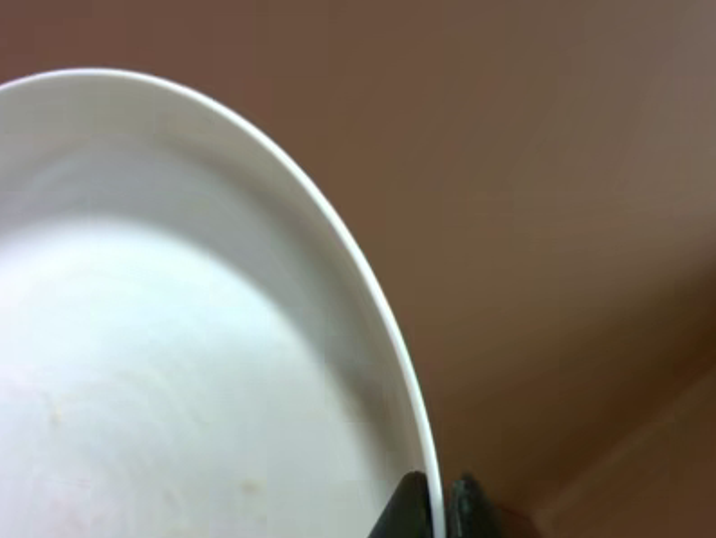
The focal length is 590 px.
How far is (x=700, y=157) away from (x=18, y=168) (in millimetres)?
525

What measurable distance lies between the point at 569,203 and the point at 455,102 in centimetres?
15.3

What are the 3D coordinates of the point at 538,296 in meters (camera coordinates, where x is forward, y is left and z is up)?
(0.582, -0.186, -0.029)

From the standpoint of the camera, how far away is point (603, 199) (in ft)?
1.683

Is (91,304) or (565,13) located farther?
(565,13)

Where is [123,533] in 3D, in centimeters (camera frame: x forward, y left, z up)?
(15.4, 5.8, -6.7)

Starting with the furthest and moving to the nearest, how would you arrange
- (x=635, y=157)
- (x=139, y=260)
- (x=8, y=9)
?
(x=635, y=157) → (x=8, y=9) → (x=139, y=260)

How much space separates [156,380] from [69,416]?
0.95 inches

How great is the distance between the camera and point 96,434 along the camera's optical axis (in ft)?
0.524

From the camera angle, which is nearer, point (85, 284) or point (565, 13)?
point (85, 284)

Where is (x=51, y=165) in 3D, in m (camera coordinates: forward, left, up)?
(0.158, 0.075, 0.026)

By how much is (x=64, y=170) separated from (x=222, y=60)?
0.269m

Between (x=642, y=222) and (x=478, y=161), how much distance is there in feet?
0.632

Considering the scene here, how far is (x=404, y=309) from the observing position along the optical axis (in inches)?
22.34

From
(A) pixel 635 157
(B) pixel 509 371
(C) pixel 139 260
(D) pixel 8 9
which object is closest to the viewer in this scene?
(C) pixel 139 260

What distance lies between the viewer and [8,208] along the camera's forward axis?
6.39 inches

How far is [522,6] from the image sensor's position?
0.399 m

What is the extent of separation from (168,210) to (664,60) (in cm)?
42.5

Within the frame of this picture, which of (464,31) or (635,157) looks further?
(635,157)

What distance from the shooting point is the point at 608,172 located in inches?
19.48

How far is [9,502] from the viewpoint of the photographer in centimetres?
16.0

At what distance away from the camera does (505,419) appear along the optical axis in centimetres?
71.1

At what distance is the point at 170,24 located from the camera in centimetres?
38.6
